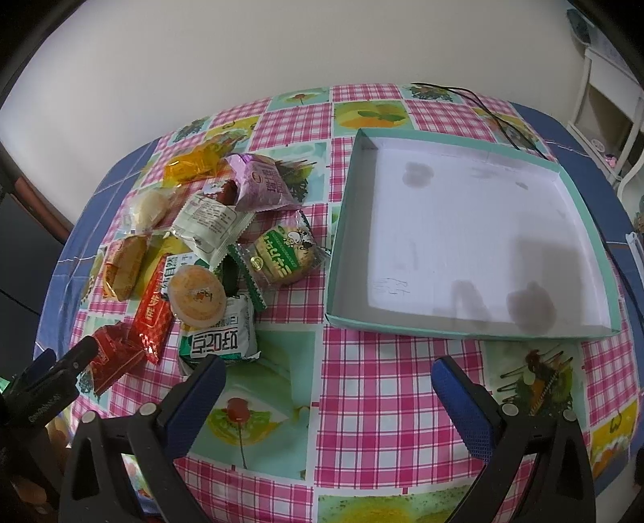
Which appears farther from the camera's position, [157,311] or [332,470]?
[157,311]

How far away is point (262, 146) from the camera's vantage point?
1.078 ft

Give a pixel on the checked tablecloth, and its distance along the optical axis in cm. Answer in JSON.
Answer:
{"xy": [362, 386], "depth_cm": 15.4}

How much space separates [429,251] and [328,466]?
18.5 centimetres

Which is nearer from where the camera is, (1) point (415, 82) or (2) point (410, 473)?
(2) point (410, 473)

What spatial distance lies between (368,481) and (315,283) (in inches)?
6.25

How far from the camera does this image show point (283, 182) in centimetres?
24.5

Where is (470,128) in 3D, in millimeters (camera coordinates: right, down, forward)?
(220, -207, 286)

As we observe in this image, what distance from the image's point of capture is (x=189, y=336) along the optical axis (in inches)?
6.66

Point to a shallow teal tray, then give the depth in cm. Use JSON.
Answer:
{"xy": [342, 257], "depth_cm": 20.3}

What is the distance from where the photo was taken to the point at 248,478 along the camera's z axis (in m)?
0.120

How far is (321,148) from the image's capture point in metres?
0.302

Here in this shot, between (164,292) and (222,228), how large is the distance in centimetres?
7.8

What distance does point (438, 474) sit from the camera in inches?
4.10

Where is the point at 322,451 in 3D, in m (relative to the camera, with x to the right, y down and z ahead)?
(0.000, 0.125, 0.130)

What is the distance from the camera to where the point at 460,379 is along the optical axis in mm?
77

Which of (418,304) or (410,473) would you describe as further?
(418,304)

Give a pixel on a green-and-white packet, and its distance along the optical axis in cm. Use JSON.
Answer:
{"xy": [219, 340], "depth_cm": 16.3}

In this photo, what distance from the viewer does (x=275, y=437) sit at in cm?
13.9

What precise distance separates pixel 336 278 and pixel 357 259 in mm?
28
